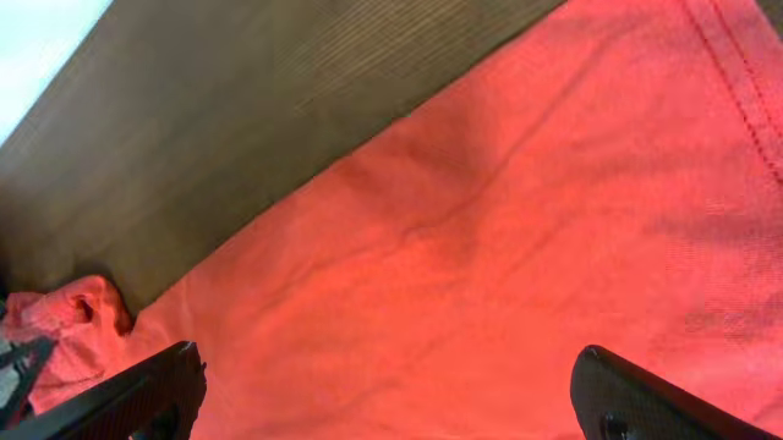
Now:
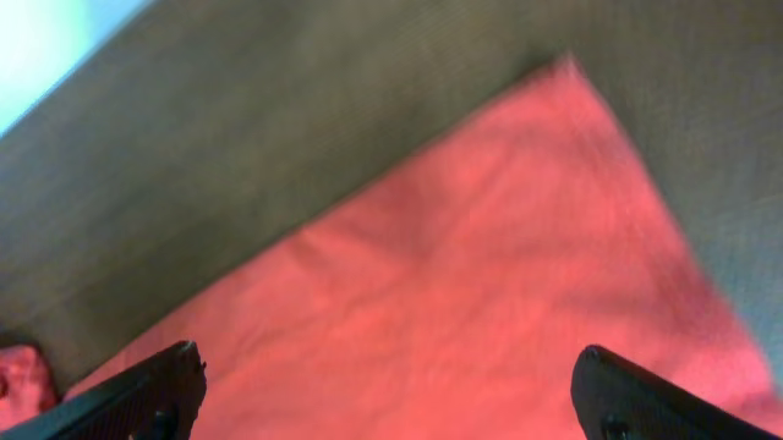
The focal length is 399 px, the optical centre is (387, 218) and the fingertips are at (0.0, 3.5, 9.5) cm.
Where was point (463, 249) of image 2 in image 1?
[535, 167]
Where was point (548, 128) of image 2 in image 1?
[649, 11]
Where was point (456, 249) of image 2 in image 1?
[527, 167]
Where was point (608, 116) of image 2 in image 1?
out of view
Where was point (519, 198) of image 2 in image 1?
[606, 100]
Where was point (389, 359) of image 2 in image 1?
[447, 289]
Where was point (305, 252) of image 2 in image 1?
[358, 176]
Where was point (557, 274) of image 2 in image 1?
[649, 192]
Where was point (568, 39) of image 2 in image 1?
out of view
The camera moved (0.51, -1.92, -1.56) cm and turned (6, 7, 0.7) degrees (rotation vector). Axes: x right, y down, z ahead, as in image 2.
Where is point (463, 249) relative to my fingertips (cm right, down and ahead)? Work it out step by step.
Match in image 1: (535, 167)
Lens distortion: small
With the camera's turn undone = (535, 167) rotated by (-6, -7, -0.7) degrees = (480, 209)
Shift in y = 209 - 249 = -40 px
Pixels from centre = 209 - 218 = -9 px
Depth = (focal length * move down - pixels from centre * move ahead) / shift = (399 * (-1.92) - (-9) * (-1.56)) / (-40) = (-766.08 - 14.04) / (-40) = -780.12 / (-40) = 19.5 cm
Right of the camera = (x - centre x) * depth / focal length = (463 - 387) * 19.5 / 399 = 3.7 cm
Down from the camera = (y - centre y) * depth / focal length = (249 - 218) * 19.5 / 399 = 1.5 cm
Offset = (right, down, depth) - fingertips = (3.7, 1.5, 19.5) - (0.0, 3.5, 9.5) = (3.7, -2.0, 10.0) cm
Is that point where the fingertips would close? no
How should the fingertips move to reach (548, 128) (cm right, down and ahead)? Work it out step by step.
Match in image 1: (649, 11)
Lens distortion: small
With the camera's turn undone = (649, 11) rotated by (-6, -7, -0.7) degrees = (572, 70)
Shift in y = 70 - 128 = -58 px
Pixels from centre = 70 - 218 = -148 px
Depth = (focal length * move down - pixels from centre * move ahead) / shift = (399 * (-1.92) - (-148) * (-1.56)) / (-58) = (-766.08 - 230.88) / (-58) = -996.96 / (-58) = 17.2 cm
Right of the camera = (x - centre x) * depth / focal length = (548 - 387) * 17.2 / 399 = 6.9 cm
Down from the camera = (y - centre y) * depth / focal length = (128 - 218) * 17.2 / 399 = -3.9 cm
Offset = (right, down, depth) - fingertips = (6.9, -3.9, 17.2) - (0.0, 3.5, 9.5) = (6.9, -7.4, 7.7) cm
Is that point where the fingertips would close? no
